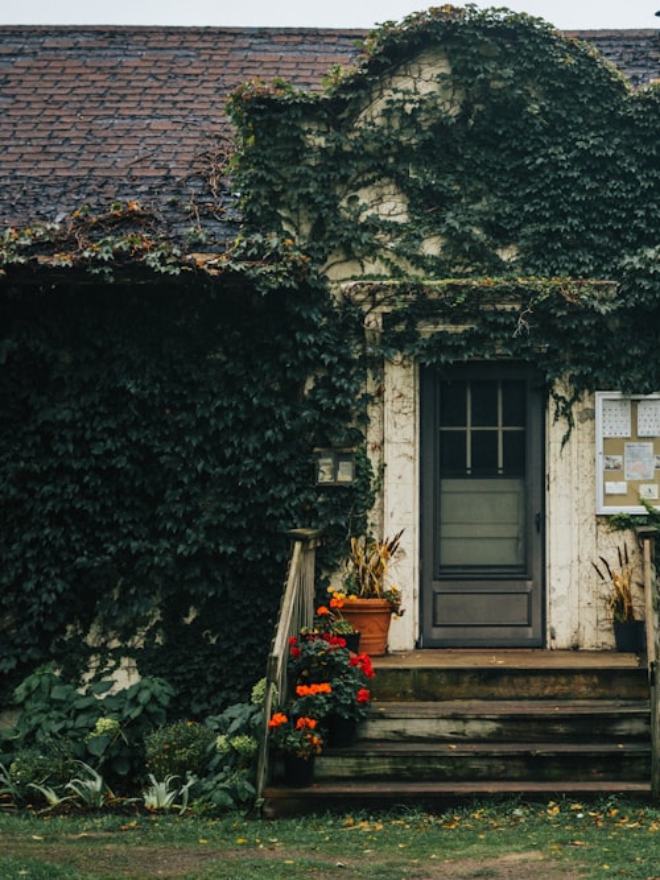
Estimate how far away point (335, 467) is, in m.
9.195
